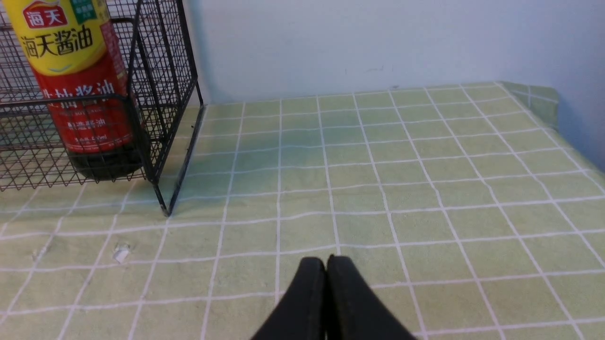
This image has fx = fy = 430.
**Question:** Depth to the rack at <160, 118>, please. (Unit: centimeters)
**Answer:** About 41.2 cm from the camera.

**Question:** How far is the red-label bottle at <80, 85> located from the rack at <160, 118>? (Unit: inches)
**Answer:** About 4.1 in apart.

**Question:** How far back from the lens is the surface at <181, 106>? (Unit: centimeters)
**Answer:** 47.8 cm or so.

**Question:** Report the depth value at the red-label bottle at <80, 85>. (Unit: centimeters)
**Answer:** Looks like 31.2 cm.

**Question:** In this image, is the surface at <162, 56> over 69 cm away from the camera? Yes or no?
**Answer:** No

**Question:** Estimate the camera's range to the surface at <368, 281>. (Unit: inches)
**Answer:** Roughly 12.6 in.

